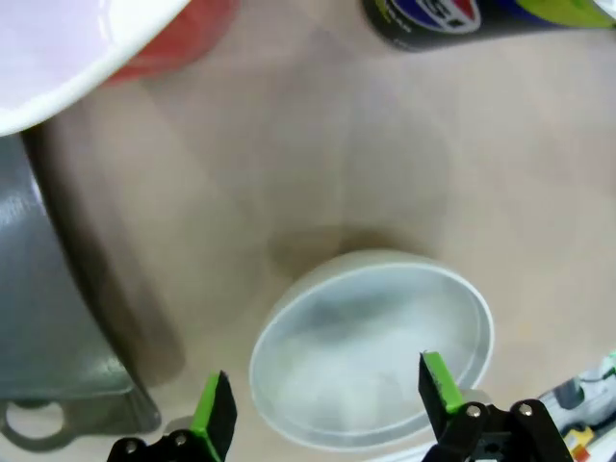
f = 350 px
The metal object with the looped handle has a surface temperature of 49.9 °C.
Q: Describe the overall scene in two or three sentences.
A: A gripper with green-tipped fingers is over a beige surface, close to a pale, empty oval dish. Around the edges are a grey metal tray-like object with a looped handle, part of a white and red round item, and a dark object with a Pepsi logo. A partly visible item with a colourful printed design sits in a lower corner.
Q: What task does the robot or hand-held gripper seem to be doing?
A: It seems to be reaching for the pale oval dish, perhaps to pick it up.
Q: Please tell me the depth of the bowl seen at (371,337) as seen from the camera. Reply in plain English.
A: Maybe 18.7 cm.
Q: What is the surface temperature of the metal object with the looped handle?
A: 49.9 °C
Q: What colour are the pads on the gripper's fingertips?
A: Bright green
